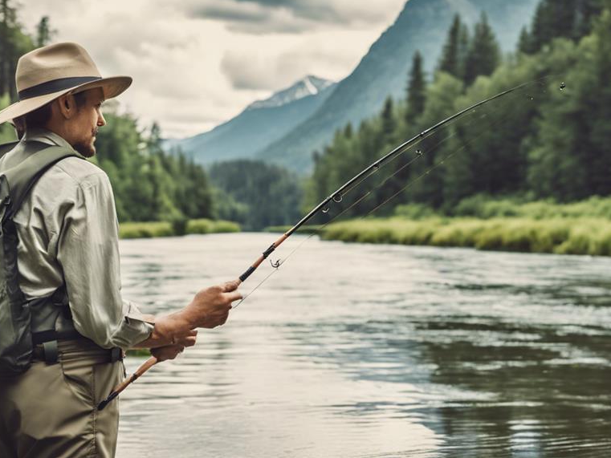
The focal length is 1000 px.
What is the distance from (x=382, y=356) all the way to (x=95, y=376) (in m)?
8.43

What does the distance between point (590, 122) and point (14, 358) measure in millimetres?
58382

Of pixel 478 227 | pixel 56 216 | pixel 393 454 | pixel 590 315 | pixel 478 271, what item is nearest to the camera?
pixel 56 216

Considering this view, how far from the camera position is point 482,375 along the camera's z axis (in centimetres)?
948

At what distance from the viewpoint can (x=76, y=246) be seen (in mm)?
2429

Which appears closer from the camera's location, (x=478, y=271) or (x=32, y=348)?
(x=32, y=348)

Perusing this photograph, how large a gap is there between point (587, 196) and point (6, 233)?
183ft

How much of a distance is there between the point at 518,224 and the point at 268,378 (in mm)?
30733

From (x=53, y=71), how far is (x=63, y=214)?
0.44m

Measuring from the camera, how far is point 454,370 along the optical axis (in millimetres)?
9808

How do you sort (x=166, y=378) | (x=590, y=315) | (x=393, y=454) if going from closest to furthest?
(x=393, y=454)
(x=166, y=378)
(x=590, y=315)

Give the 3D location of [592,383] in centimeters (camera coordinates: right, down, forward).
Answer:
(256, 137, 893)

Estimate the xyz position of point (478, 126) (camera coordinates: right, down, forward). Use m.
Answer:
(13.71, -8.13, 79.11)

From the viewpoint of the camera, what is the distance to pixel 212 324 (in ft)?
9.24

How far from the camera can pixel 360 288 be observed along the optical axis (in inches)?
830

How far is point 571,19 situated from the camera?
258 ft

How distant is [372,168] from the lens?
4009 millimetres

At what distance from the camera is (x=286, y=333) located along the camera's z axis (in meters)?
13.1

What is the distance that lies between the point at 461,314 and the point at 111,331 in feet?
44.3

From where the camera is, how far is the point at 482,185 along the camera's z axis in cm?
7372

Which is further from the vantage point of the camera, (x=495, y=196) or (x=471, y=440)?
(x=495, y=196)

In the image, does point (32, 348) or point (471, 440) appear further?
point (471, 440)

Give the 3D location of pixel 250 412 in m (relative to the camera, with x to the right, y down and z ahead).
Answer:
(-0.41, 1.38, 7.47)
